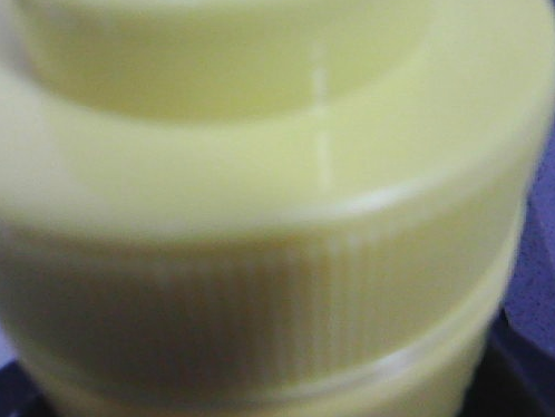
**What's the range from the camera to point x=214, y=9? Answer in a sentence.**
I'd estimate 6.6 centimeters.

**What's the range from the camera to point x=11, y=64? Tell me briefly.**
6.6 centimeters or so.

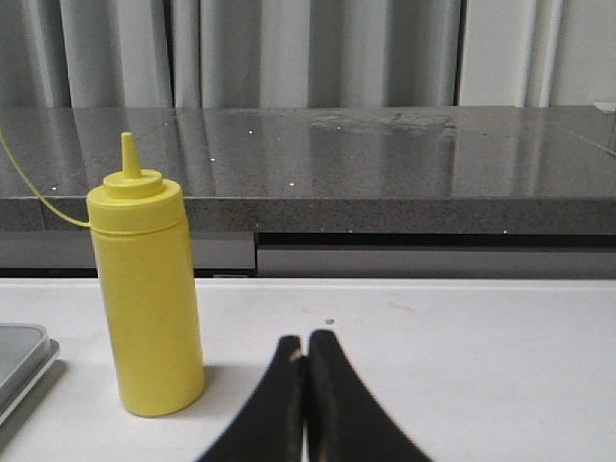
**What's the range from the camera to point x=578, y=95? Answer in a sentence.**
I'd estimate 112.0 centimeters.

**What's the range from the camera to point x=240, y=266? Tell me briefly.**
62.9 centimeters or so.

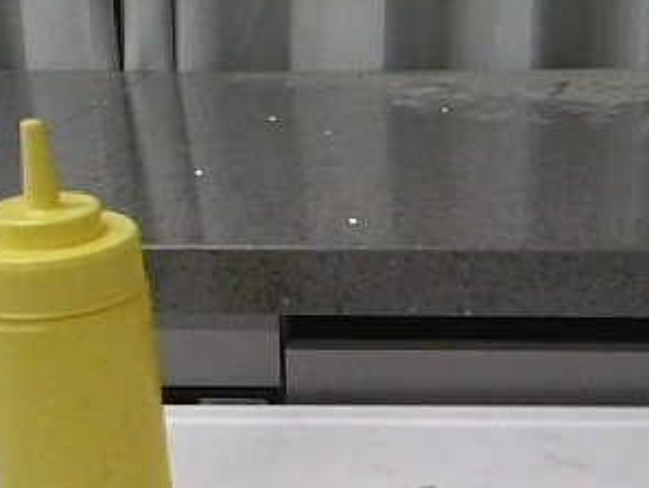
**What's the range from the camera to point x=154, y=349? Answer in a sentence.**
I'd estimate 38.9 centimeters.

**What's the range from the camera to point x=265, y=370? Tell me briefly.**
62.6 centimeters or so.

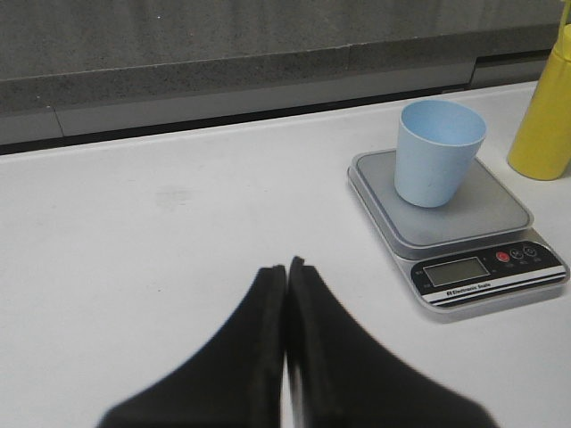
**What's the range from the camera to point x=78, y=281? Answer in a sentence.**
I'd estimate 40.0 centimeters.

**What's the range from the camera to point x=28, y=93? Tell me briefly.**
50.0 centimeters or so.

